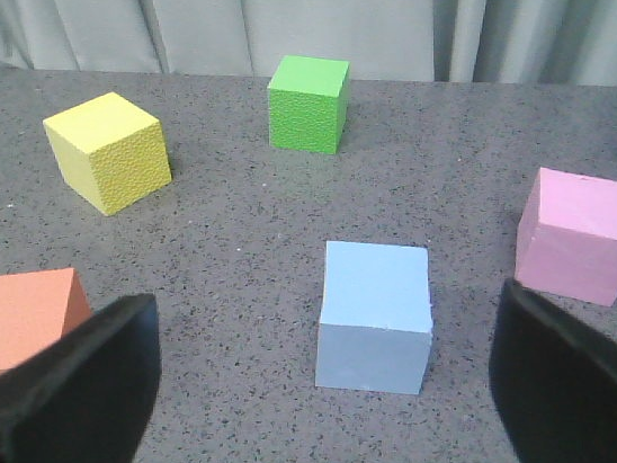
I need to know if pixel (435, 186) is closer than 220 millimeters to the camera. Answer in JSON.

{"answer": false}

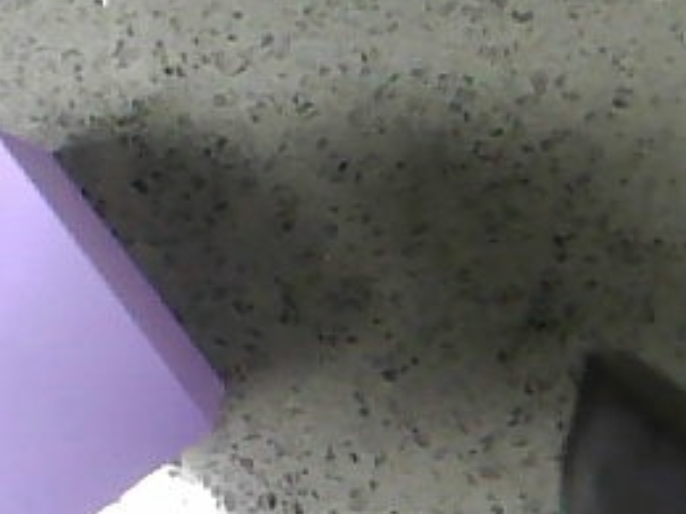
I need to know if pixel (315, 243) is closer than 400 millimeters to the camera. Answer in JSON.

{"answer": true}

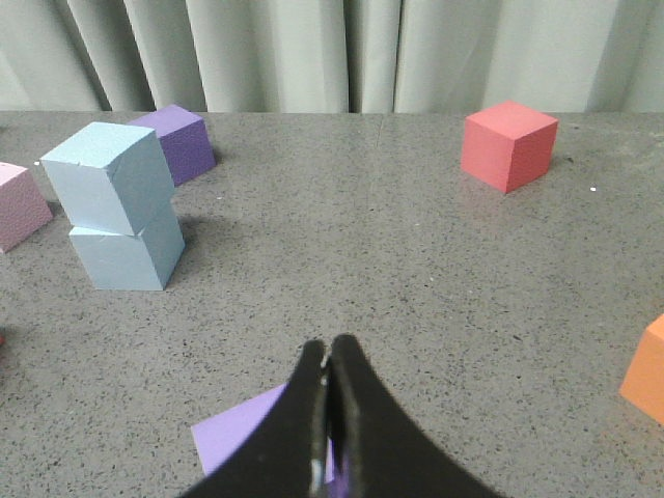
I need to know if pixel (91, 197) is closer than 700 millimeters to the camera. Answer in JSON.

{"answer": true}

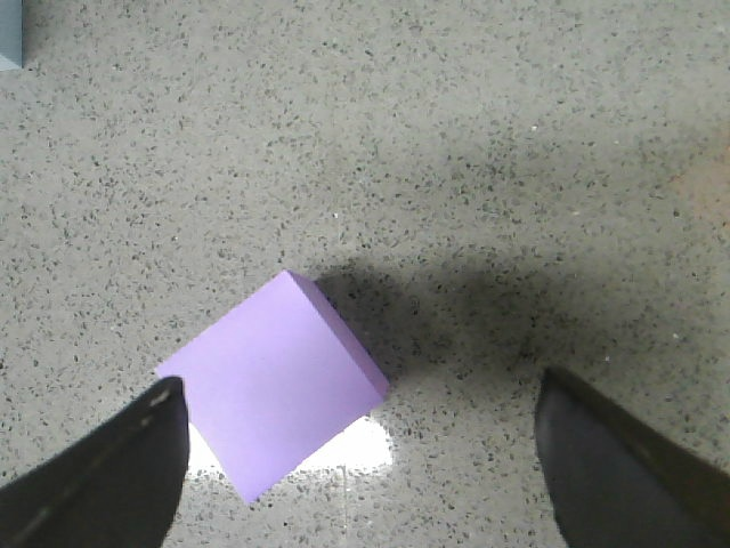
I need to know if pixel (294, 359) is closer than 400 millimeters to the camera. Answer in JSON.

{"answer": true}

